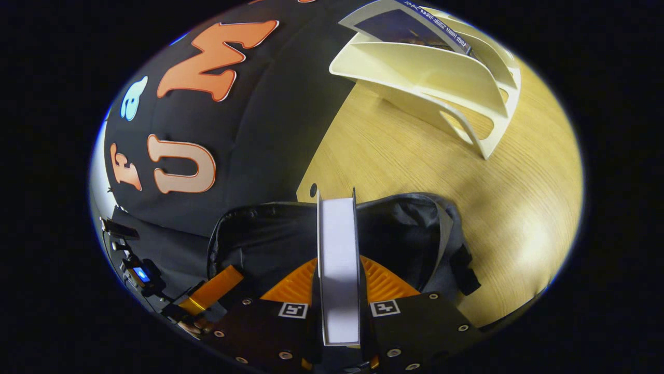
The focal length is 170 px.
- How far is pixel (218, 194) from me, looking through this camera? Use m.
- That's 0.566 meters.
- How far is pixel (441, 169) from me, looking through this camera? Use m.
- That's 0.228 meters.
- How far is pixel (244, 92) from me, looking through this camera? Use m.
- That's 0.344 meters.
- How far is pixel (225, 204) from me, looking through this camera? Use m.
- That's 0.628 meters.
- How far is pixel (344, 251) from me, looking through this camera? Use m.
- That's 0.124 meters.
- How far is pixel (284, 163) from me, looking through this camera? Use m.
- That's 0.621 meters.
